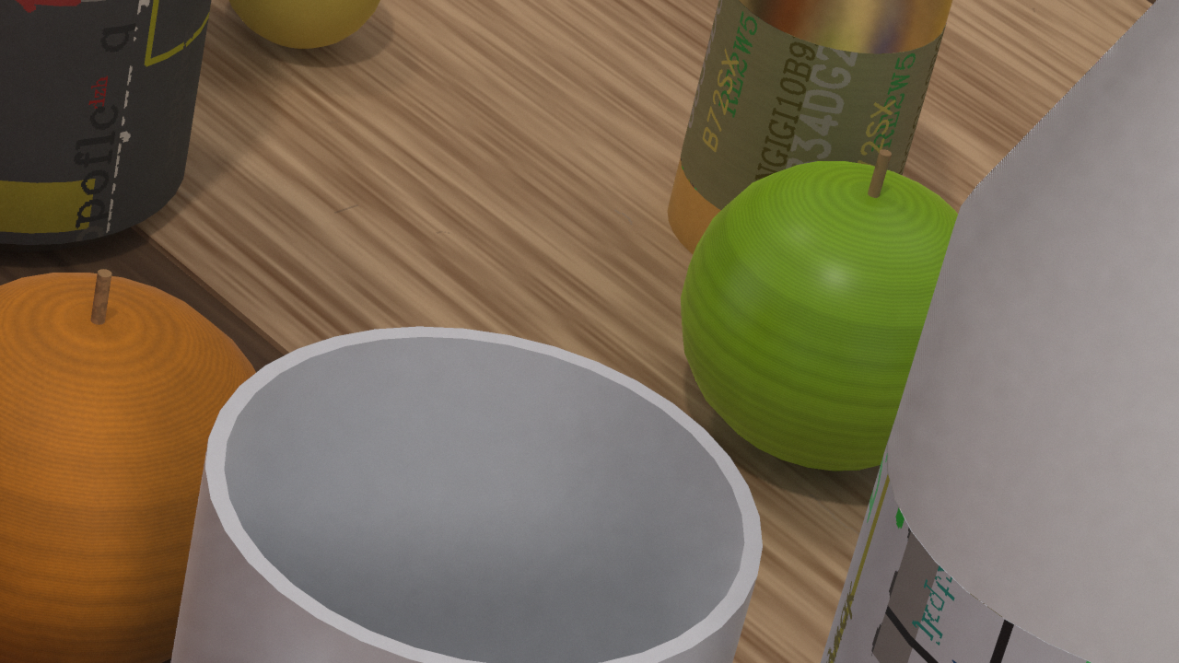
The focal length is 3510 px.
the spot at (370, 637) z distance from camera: 20.8 inches.
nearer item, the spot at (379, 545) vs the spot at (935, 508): The spot at (935, 508).
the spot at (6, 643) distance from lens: 24.1 inches.
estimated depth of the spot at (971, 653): 18.4 inches.
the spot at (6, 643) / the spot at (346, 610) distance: 2.4 inches.
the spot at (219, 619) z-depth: 21.7 inches.
